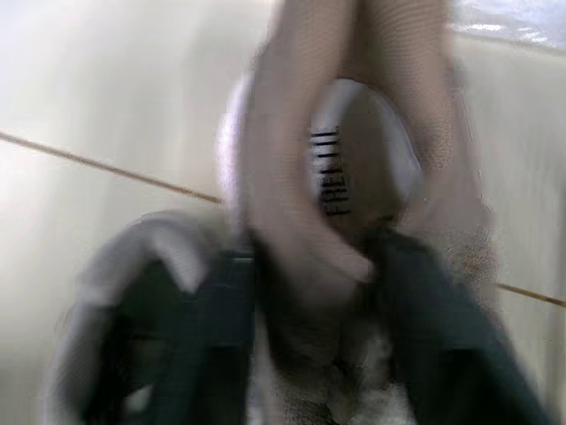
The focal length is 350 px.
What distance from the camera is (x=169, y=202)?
157 millimetres

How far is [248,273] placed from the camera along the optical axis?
7.5cm

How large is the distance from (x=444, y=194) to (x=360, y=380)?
1.97 inches

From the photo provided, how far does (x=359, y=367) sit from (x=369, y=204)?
44 millimetres

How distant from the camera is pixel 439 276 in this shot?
7.1 centimetres

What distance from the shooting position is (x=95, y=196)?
0.155m

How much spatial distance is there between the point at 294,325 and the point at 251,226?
0.088ft

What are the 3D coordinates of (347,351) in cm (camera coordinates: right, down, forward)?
(1.5, 3.3, 8.5)

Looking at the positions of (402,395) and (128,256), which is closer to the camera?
(402,395)

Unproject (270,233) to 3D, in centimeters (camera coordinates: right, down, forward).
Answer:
(-0.4, 0.5, 8.4)

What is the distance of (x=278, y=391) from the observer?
0.090m

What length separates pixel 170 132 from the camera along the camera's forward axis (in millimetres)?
165

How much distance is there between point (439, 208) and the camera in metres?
0.088

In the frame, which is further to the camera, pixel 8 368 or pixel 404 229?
pixel 8 368

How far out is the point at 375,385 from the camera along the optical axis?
0.280 feet

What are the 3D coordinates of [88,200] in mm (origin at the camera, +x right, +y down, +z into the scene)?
(-88, -6, 155)

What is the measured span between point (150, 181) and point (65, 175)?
0.128ft

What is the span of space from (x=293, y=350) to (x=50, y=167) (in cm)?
14.1

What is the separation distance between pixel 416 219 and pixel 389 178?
0.018 meters

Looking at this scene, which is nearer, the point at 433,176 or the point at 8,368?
the point at 433,176

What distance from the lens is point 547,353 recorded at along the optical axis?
15.0 cm
